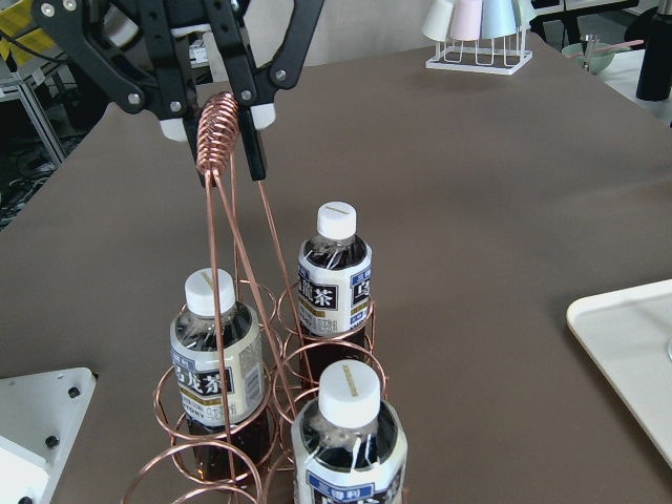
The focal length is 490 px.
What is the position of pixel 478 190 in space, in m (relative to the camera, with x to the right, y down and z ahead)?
(0.221, -0.094, 0.762)

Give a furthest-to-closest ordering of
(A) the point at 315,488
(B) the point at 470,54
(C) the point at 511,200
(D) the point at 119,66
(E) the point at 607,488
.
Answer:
(B) the point at 470,54 > (C) the point at 511,200 > (E) the point at 607,488 > (A) the point at 315,488 > (D) the point at 119,66

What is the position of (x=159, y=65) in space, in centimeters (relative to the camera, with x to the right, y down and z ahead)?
(-8.2, -8.5, 22.2)

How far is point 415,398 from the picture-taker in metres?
0.482

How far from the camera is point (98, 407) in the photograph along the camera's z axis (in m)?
0.529

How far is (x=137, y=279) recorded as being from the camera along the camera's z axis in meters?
0.705

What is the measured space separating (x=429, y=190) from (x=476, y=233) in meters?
0.136

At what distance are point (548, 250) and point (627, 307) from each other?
0.405ft

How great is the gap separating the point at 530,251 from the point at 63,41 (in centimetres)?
56.8

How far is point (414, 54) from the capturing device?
1.356 meters

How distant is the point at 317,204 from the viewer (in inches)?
31.47

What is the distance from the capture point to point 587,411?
0.444 m

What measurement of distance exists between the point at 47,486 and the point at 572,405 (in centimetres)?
49.5

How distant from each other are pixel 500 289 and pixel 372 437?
38.5 centimetres

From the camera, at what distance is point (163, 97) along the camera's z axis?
229 millimetres

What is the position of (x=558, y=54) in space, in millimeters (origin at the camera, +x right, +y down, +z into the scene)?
(544, -484, 1195)

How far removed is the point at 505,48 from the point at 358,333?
3.477 ft

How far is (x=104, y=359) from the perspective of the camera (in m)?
0.587

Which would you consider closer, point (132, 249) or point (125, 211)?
point (132, 249)

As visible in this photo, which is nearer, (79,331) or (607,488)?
(607,488)

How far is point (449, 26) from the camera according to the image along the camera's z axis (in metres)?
1.146

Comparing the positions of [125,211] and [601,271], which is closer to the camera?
[601,271]

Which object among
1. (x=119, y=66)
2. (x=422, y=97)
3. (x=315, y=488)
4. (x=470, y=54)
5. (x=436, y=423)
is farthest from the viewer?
(x=470, y=54)
